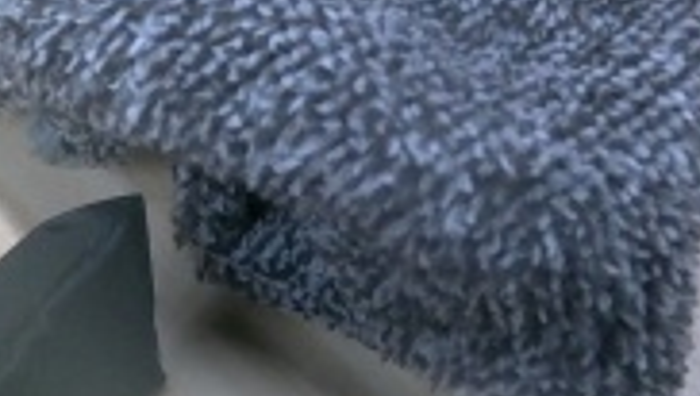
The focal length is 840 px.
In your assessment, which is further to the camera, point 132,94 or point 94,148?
point 94,148

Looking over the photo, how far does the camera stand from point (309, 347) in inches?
4.13

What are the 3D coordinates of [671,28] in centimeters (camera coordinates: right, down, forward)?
(3.4, -1.8, 8.5)

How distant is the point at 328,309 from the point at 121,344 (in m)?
0.03

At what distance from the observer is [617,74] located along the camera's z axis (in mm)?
81

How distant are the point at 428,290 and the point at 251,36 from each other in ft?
0.09

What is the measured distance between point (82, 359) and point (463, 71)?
4.3 cm

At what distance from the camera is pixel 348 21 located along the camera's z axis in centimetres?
7.6

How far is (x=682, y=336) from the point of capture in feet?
0.27

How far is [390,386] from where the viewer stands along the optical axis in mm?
102

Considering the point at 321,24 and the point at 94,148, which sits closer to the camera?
the point at 321,24

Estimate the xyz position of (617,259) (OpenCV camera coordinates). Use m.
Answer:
(0.024, 0.006, 0.074)

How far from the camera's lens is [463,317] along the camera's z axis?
7.9 cm

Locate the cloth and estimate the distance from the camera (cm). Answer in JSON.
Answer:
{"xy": [359, 21], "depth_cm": 7.7}

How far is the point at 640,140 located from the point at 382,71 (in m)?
0.03

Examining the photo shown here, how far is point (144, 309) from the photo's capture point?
3.75 inches

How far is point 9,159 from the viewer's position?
12.1cm

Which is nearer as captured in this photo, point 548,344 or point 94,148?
point 548,344
